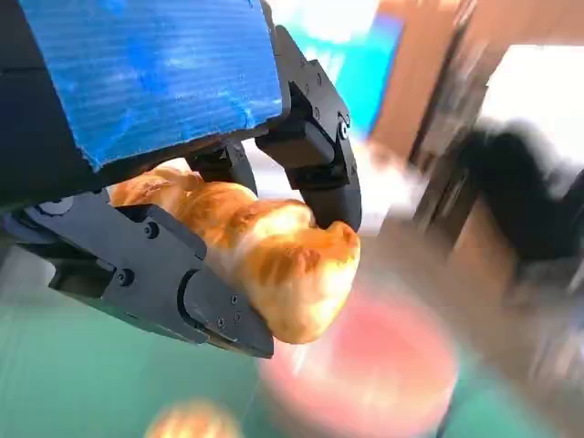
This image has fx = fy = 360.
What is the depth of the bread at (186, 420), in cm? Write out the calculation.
Physical size: about 7.1 cm
Opposite edges: (157, 420), (234, 420)
Size in pixels = 234 - 157 = 77 px
Distance from the camera = focal length * physical size / size in pixels = 360 * 7.1 / 77 = 33.2 cm
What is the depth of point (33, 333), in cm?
37.9
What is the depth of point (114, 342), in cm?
39.7
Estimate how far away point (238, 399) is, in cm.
37.1
